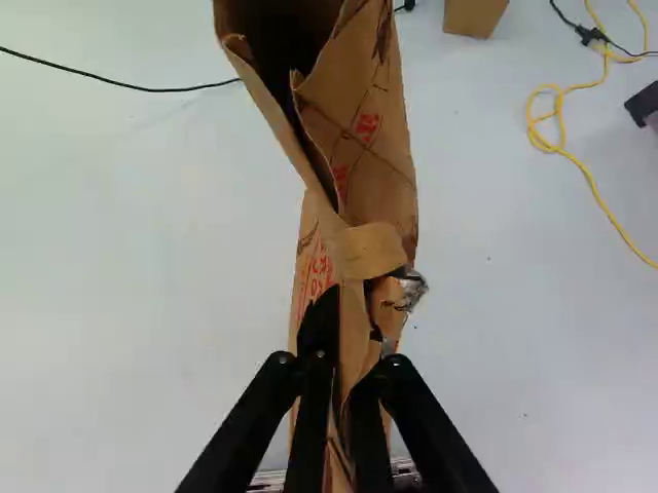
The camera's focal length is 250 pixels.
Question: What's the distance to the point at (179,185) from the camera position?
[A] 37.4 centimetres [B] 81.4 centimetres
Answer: B

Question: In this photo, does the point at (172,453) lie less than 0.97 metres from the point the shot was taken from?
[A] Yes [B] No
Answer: A

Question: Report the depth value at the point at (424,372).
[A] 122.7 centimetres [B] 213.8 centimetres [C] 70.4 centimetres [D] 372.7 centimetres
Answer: C

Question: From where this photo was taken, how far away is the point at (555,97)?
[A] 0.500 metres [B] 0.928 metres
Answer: B

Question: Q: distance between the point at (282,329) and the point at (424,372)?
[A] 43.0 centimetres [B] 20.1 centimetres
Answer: A

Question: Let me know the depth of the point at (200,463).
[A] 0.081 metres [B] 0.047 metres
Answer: A

